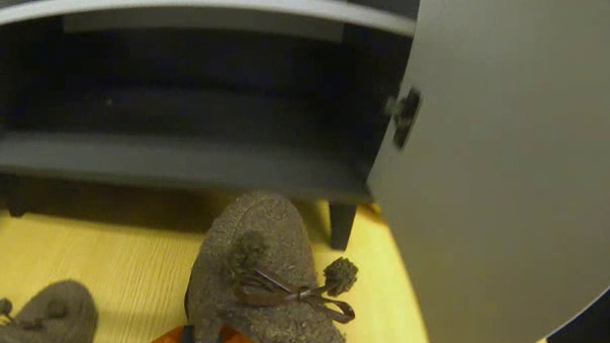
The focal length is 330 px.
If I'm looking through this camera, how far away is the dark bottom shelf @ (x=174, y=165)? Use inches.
12.6 in or so.
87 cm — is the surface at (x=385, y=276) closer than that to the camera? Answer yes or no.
Yes
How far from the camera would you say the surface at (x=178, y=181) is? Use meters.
0.309 m, roughly.
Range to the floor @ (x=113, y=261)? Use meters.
Roughly 0.323 m.
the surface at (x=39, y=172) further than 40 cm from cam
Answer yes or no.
No
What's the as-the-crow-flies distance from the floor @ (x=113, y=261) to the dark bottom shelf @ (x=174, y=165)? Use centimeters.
approx 15.8 cm
